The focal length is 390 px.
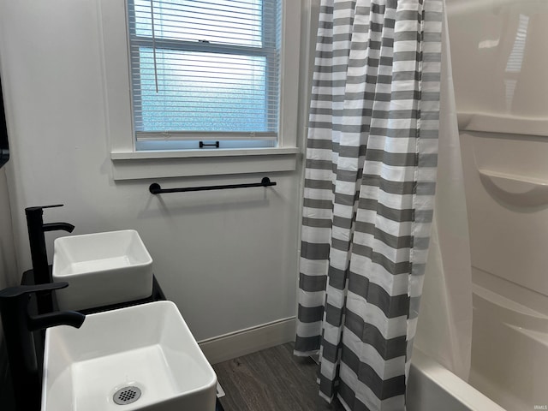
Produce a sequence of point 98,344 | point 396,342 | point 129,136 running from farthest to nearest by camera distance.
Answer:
point 129,136, point 396,342, point 98,344

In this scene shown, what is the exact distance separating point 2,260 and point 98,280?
380mm

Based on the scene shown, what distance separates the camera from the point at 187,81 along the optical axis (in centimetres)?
166

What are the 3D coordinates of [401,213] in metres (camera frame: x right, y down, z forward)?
(0.40, 0.03, 1.23)

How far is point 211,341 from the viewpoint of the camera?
1.97 meters

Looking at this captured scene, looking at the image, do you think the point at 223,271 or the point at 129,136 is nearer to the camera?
the point at 129,136

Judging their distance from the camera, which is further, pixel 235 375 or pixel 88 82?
pixel 235 375

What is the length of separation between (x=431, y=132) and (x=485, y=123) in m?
0.74

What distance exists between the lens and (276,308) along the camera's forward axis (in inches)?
83.6

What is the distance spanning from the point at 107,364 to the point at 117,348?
0.05 metres

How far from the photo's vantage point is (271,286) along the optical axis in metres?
2.07

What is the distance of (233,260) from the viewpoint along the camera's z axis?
1928 millimetres

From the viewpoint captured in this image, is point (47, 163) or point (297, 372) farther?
point (297, 372)

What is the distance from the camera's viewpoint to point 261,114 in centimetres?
186

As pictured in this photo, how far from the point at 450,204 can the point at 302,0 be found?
45.3 inches

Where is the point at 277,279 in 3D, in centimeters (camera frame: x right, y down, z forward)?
(2, 39, 208)

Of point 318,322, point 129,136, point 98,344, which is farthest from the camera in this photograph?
point 318,322

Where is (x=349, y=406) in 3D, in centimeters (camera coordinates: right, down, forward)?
(30, 79, 155)

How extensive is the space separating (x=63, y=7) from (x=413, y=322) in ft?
5.28

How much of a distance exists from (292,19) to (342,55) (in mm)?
387

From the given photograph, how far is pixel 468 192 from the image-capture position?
1841 millimetres

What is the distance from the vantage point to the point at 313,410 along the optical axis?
1705mm

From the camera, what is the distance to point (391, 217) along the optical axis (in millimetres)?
1262
